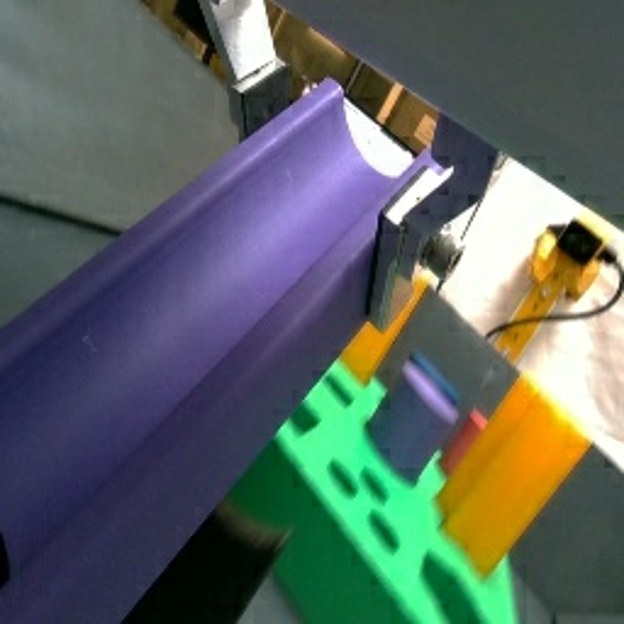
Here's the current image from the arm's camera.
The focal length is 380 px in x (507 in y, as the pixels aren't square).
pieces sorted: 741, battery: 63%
Between point <130, 347> and point <152, 25>, how much farther out is the latter, in centimeters? -> 33.2 cm
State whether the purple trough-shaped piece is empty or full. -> Mostly empty.
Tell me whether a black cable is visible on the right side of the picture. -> Yes, it is.
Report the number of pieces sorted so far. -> So far, 741 pieces have been sorted.
In three-dimensional space, how far apart are point <393, 510> and point <130, 347>, in centimeters? -> 19.3 cm
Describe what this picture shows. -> A long purple trough-shaped piece crosses the view above a green board with holes and several colored pieces, with a yellow device and black cable in the background.
